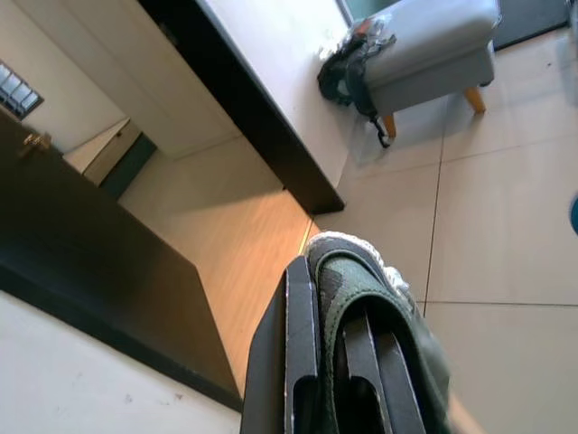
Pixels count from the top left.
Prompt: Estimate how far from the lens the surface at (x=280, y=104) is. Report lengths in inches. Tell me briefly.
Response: Approximately 44.1 inches.

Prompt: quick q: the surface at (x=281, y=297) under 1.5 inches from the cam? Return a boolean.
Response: False

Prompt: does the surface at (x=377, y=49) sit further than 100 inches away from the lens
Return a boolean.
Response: False

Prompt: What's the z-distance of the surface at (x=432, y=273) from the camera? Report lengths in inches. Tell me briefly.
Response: 38.5 inches from the camera.

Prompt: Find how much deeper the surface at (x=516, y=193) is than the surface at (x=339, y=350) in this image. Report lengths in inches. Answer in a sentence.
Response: Depth difference is 36.0 inches.

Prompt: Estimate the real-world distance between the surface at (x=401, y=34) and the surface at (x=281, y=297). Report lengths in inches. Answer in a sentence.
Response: It's about 51.5 inches.

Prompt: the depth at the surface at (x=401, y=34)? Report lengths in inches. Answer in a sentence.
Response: That's 46.4 inches.

